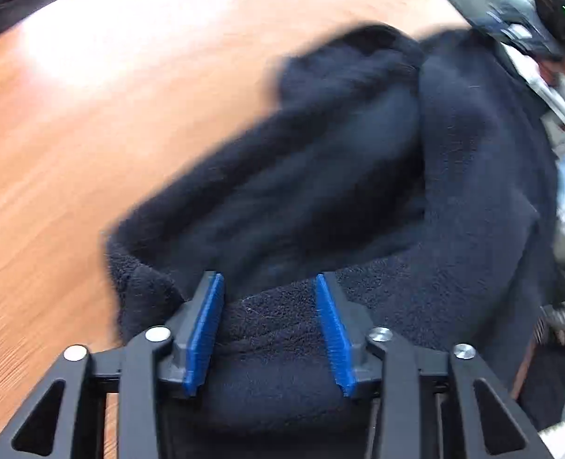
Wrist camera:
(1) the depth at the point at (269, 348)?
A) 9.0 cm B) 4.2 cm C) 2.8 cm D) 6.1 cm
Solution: A
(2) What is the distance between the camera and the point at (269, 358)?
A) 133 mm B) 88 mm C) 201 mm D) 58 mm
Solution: B
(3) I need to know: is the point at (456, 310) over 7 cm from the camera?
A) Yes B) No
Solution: A
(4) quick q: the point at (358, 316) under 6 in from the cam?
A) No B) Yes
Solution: B
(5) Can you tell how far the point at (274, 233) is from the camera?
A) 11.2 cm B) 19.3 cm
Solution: A
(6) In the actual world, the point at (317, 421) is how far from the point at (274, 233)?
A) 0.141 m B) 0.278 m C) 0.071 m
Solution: C
